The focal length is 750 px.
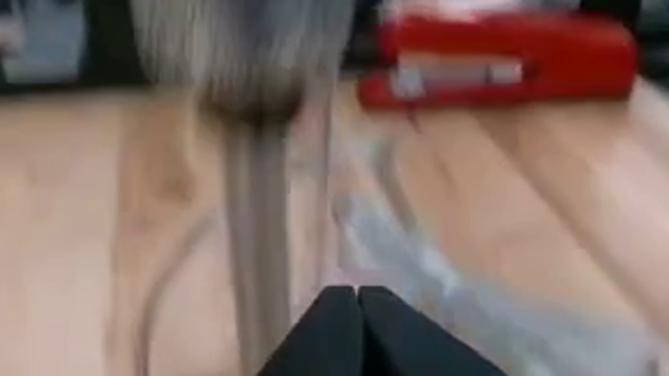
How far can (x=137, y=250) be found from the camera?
36.2 centimetres

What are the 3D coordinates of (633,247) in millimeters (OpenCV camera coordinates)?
(144, 29, 368)

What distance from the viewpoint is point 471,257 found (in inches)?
14.19

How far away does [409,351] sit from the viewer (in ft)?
0.268

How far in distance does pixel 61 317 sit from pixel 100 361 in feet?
0.119

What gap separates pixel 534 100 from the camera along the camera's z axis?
1.669ft

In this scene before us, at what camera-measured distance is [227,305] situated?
327mm

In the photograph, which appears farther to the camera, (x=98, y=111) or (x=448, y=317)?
(x=98, y=111)

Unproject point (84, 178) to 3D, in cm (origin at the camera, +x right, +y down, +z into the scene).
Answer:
(-14.3, -0.5, 41.8)

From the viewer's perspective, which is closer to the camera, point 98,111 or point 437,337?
point 437,337

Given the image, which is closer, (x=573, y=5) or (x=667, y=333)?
(x=667, y=333)

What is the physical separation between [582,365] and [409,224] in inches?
4.65

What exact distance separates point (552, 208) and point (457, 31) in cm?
14.6

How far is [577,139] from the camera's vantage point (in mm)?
464

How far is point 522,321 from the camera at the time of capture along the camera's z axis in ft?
1.028

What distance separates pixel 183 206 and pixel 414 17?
196 millimetres

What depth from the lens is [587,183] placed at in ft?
1.380
